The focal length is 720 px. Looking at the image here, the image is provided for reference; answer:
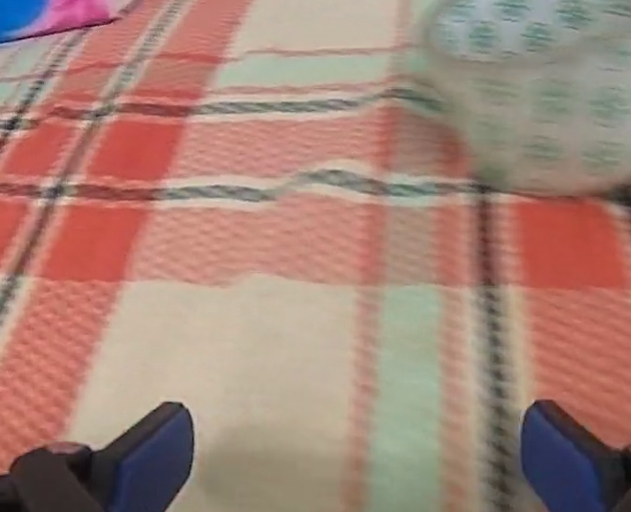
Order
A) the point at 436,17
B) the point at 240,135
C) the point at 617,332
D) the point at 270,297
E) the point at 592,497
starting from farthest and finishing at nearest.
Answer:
the point at 240,135, the point at 436,17, the point at 270,297, the point at 617,332, the point at 592,497

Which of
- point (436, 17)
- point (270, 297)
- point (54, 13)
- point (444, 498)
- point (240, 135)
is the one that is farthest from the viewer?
point (54, 13)

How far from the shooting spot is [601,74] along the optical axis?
6.91 inches

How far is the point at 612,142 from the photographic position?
188 millimetres

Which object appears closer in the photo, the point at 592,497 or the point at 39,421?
the point at 592,497

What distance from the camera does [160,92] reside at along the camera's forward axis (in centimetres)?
28.3

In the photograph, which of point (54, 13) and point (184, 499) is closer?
point (184, 499)

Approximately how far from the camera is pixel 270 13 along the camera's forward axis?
324mm

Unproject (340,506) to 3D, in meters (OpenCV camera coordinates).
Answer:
(0.005, 0.055, 0.151)

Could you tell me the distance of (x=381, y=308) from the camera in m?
0.190

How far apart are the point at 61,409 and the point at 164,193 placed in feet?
0.282

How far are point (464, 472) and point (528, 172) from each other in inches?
3.70

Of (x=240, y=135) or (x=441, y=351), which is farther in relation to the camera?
(x=240, y=135)

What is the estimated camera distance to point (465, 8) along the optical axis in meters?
0.231

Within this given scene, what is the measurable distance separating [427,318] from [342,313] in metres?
0.023

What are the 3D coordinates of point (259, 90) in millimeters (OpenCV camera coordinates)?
(-23, -65, 275)

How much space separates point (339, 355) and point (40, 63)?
0.233m

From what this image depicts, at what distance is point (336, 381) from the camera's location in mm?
175

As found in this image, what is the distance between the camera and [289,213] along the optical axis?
0.722 ft

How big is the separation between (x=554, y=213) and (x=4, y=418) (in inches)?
6.65

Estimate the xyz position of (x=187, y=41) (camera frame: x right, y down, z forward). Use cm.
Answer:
(-5.9, -9.8, 31.3)

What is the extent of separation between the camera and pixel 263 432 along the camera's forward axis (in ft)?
0.549

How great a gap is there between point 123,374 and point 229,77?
0.145 meters
